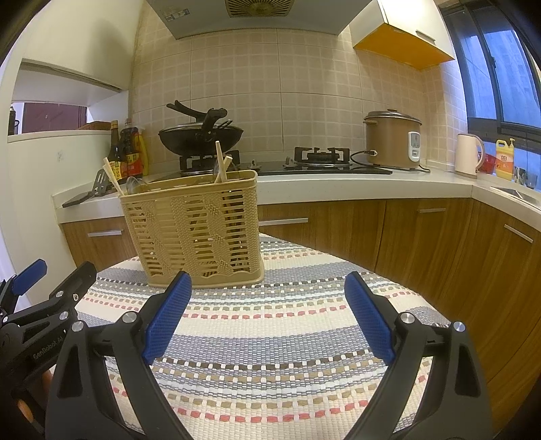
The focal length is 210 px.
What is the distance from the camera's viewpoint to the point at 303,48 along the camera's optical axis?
79.1cm

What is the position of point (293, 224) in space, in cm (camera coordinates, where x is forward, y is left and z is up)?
(48.0, -5.6, -0.9)

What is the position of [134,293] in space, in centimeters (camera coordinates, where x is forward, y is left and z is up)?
(25.6, 20.8, -11.2)

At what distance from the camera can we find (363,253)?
54.2cm

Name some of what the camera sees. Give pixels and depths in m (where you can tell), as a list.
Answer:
- tan slatted utensil basket (197, 229): 0.243 m
- kettle (468, 156)
- rice cooker (391, 140): 0.682 m
- striped woven cloth (271, 331): 0.204 m
- yellow bottle (504, 159)

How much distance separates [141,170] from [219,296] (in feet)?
2.681

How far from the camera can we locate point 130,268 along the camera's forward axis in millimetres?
316

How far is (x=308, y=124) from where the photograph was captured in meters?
0.942

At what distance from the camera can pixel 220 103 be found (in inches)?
34.28

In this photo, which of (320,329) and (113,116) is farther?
(113,116)

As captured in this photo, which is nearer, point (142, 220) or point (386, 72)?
point (142, 220)

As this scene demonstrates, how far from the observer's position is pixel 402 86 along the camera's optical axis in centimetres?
87.1

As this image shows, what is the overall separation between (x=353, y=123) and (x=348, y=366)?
1.094 meters

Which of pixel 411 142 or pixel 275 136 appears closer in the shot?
pixel 411 142

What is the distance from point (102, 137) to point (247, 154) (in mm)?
701

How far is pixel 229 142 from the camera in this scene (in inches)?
26.04

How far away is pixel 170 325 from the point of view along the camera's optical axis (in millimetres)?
79

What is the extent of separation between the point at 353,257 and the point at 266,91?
83.6 cm
